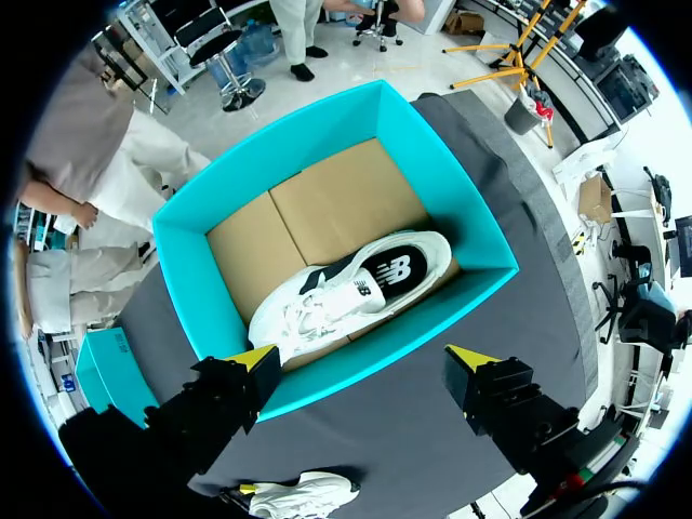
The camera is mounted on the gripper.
Question: Work out how far the spot at 348,81 is from the camera's viewpoint. Report lengths in centimetres.
Answer: 122.6 cm

Question: Work out how far the spot at 362,195 is from the camera's viewpoint. Report lengths in centimetres.
Answer: 35.2 cm

Question: Work out how far the spot at 409,429 is from the camera's viewpoint. Report lengths in centimetres.
Answer: 33.4 cm

Question: Work out how far the spot at 291,262 is from the camera's viewpoint. Report lengths in centimetres.
Answer: 34.1 cm

Question: Work out how far the spot at 334,149 is from the camera's viewpoint. Report lengths in centimetres.
Answer: 34.0 cm

